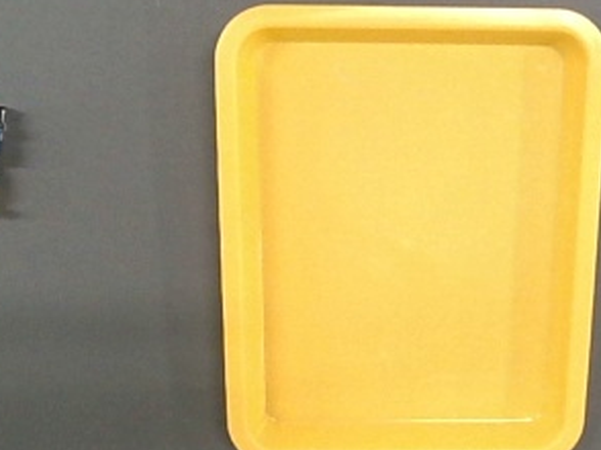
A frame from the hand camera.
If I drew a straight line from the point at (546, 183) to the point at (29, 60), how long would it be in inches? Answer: 14.9in.
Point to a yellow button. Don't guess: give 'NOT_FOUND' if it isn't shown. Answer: NOT_FOUND
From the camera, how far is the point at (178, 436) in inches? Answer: 24.5in.
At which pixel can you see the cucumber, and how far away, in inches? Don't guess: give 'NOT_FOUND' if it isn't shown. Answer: NOT_FOUND
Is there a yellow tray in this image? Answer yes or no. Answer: Yes.
